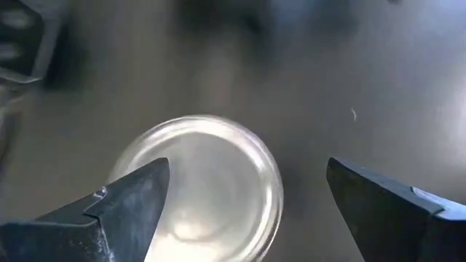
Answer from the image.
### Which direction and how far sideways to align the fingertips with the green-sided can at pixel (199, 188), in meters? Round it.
Roughly 0.03 meters to the left for the green-sided can at pixel (199, 188).

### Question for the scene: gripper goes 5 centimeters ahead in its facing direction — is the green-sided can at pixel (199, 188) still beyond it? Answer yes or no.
no

